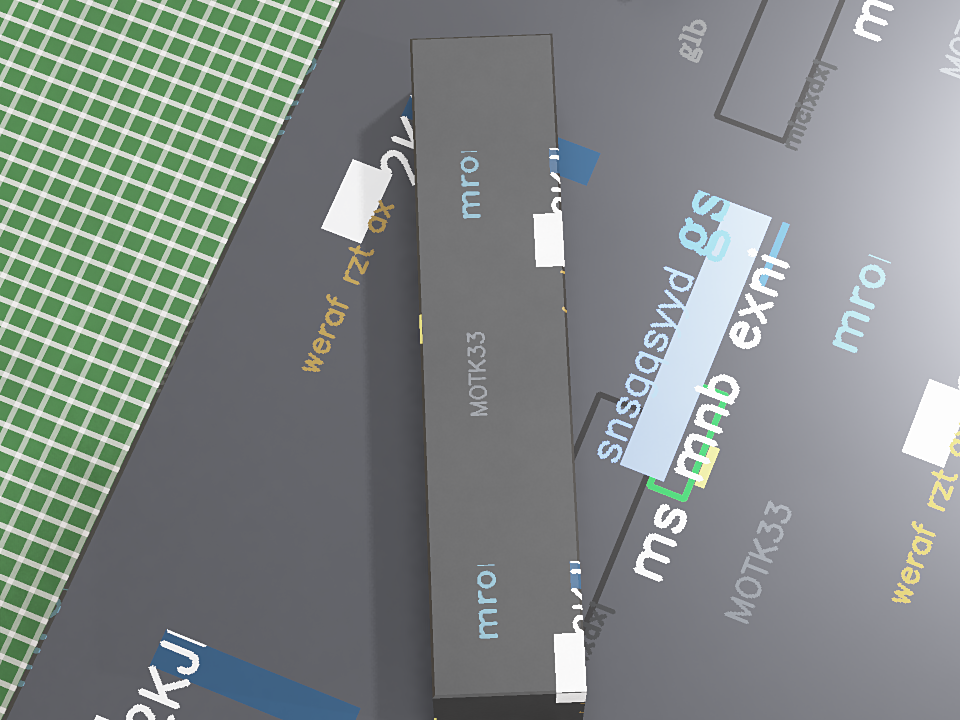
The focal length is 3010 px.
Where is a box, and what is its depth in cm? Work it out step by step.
Pixel: (496, 382)
Endpoints: (422, 381), (569, 376)
Apparent size = √((569 − 422)² + (381 − 376)²) = 147 px
True size ≈ 4.5 cm
Distance = focal length × true size ÷ apparent size = 3010 × 4.5 ÷ 147 = 92.1 cm
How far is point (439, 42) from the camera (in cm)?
96.6
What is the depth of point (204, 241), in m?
1.815
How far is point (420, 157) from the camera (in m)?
0.953
